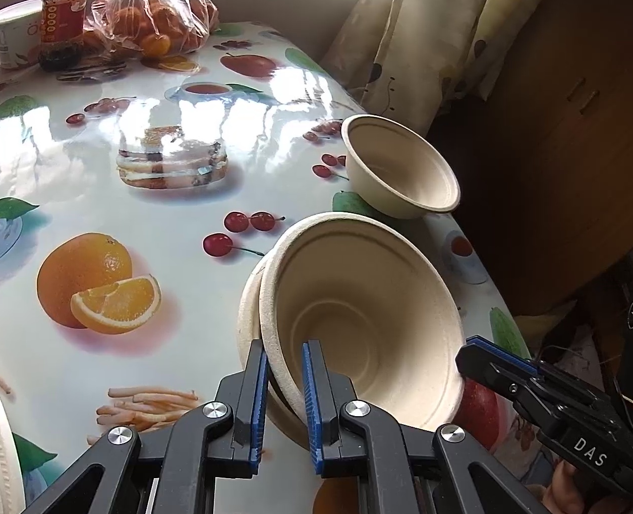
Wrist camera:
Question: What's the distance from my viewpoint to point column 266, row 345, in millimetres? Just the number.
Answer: 113

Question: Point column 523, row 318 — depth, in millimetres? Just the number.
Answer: 806

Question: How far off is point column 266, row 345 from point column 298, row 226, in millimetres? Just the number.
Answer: 64

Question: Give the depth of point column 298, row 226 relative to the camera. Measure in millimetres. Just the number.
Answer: 154

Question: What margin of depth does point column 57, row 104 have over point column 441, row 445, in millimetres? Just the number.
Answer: 140

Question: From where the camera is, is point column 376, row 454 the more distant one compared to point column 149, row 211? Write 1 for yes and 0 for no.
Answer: 0

